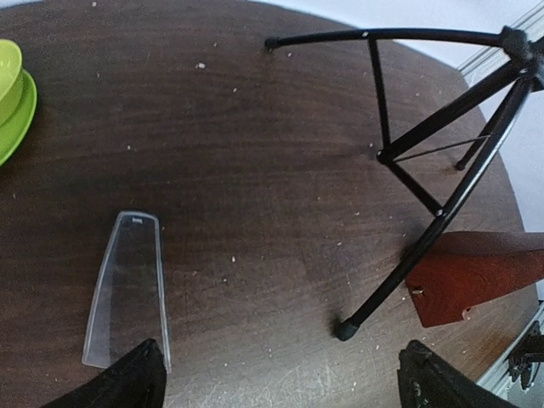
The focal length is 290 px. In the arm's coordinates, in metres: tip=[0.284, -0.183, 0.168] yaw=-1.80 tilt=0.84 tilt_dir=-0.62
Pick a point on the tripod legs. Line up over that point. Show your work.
Tripod legs: pixel (412, 257)
Where the gripper would land: (210, 327)
Error right in the image ~ 0.154 m
Error up in the image ~ 0.058 m
Image right, in the arm's axes = (cos(yaw), sin(yaw)) = (cos(-1.80), sin(-1.80)) = (-0.227, -0.974)
Image up, in the arm's axes = (-sin(yaw), cos(yaw)) = (0.974, -0.227)
Move = error right * image right + error up * image up = 0.154 * (-0.227, -0.974) + 0.058 * (0.974, -0.227) = (0.022, -0.163) m
New position = tip + move = (0.284, -0.183) + (0.022, -0.163) = (0.306, -0.346) m
Distance to move = sqrt(0.022**2 + (-0.163)**2) = 0.164 m
Already lined up (within 0.02 m)? 0.164 >= 0.02, so no
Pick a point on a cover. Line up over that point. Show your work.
Cover: pixel (132, 293)
Where the gripper would land: (210, 327)
Error right in the image ~ -0.071 m
Error up in the image ~ 0.024 m
Image right, in the arm's axes = (cos(yaw), sin(yaw)) = (cos(-1.80), sin(-1.80)) = (-0.227, -0.974)
Image up, in the arm's axes = (-sin(yaw), cos(yaw)) = (0.974, -0.227)
Move = error right * image right + error up * image up = -0.071 * (-0.227, -0.974) + 0.024 * (0.974, -0.227) = (0.039, 0.064) m
New position = tip + move = (0.284, -0.183) + (0.039, 0.064) = (0.323, -0.119) m
Distance to move = sqrt(0.039**2 + 0.064**2) = 0.075 m
Already lined up (within 0.02 m)? 0.075 >= 0.02, so no
